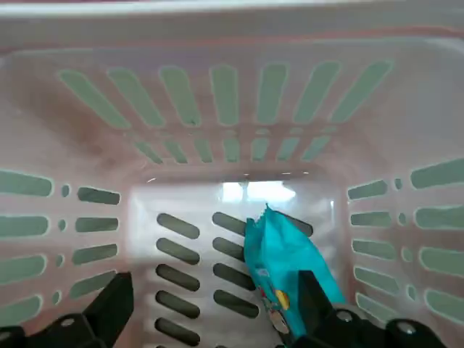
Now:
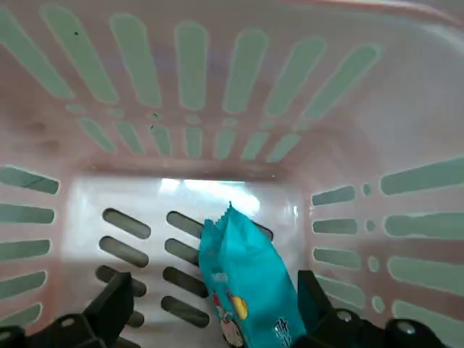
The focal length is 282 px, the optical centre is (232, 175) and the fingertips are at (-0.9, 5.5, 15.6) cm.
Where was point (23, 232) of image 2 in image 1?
[95, 239]
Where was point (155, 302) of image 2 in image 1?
[208, 296]
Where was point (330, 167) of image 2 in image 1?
[362, 162]
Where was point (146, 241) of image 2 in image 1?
[196, 240]
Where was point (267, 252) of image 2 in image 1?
[304, 248]
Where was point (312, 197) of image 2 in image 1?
[348, 191]
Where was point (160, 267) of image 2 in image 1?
[210, 264]
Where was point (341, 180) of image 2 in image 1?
[373, 175]
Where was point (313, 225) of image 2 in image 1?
[351, 218]
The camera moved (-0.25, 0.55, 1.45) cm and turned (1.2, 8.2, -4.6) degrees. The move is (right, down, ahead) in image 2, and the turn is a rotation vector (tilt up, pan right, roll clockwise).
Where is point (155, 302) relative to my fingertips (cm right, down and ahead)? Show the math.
Match in image 1: (208, 296)
Lens distortion: small
Corrected for the turn = (208, 296) rotated by (-1.2, -8.2, 4.6) degrees = (156, 302)
Disparity in x = 156 - 155 = 1 px, too small to triangulate
Depth ≈ 17.8 cm
Right of the camera = (x - centre x) × depth / focal length = (155 - 232) × 17.8 / 282 = -4.9 cm
Down from the camera = (y - centre y) × depth / focal length = (302 - 175) × 17.8 / 282 = 8.0 cm
From the fingertips = (right, down, depth) - fingertips = (-4.9, 8.0, 17.8) - (-0.9, 5.5, 15.6) = (-4.0, 2.5, 2.2) cm
Between the fingers? no
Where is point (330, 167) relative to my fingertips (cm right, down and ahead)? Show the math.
Match in image 1: (362, 162)
Lens distortion: small
Corrected for the turn = (362, 162) rotated by (-1.2, -8.2, 4.6) degrees = (316, 177)
Disparity in x = 316 - 330 = -14 px
Pixels from centre = 316 - 232 = 84 px
Depth = (focal length × move right - pixels from centre × move ahead) / disparity = (282 × (-0.25) - 84 × 1.45) / (-14) = (-70.5 - 121.8) / (-14) = -192.3 / (-14) = 13.7 cm
Right of the camera = (x - centre x) × depth / focal length = (330 - 232) × 13.7 / 282 = 4.8 cm
Down from the camera = (y - centre y) × depth / focal length = (167 - 175) × 13.7 / 282 = -0.4 cm
From the fingertips = (right, down, depth) - fingertips = (4.8, -0.4, 13.7) - (-0.9, 5.5, 15.6) = (5.7, -5.9, -1.9) cm
Between the fingers? no
